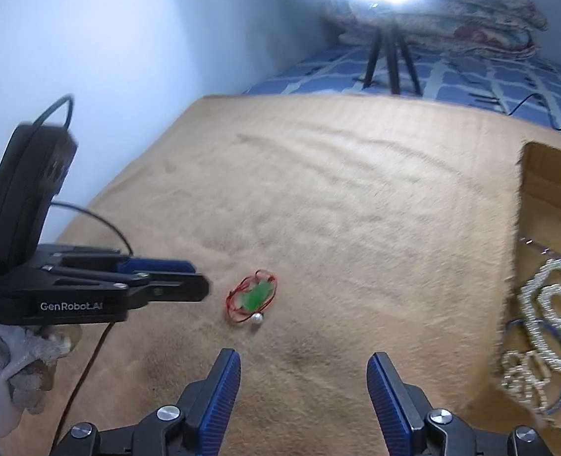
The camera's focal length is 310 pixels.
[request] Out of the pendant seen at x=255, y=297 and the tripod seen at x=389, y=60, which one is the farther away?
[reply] tripod
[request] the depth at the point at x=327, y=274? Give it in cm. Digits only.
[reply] 23.8
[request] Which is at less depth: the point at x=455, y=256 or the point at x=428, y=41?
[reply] point at x=455, y=256
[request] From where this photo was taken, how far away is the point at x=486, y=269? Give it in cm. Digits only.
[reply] 20.2
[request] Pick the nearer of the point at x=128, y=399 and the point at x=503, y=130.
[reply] point at x=128, y=399
